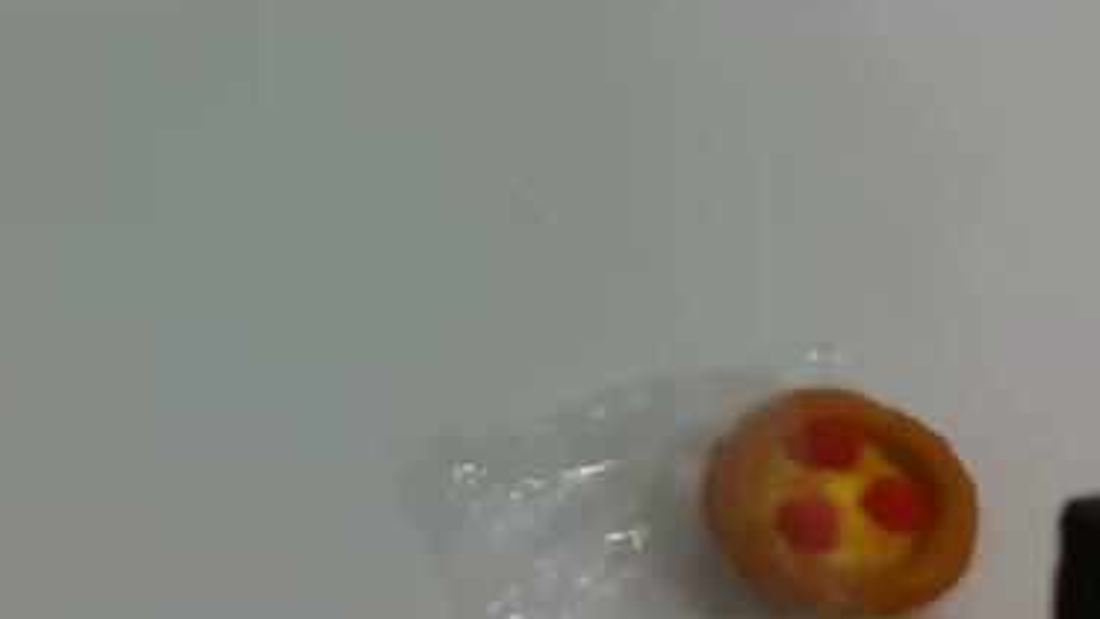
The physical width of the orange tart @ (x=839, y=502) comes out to 0.072 m.
